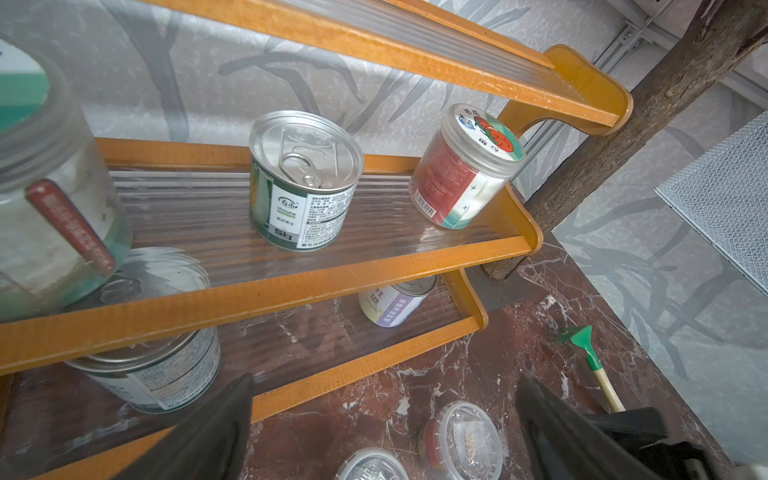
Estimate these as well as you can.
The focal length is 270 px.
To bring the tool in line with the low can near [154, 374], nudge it left.
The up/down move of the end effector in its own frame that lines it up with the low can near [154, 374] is 2 inches down.
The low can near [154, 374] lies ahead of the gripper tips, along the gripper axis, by 2 inches.
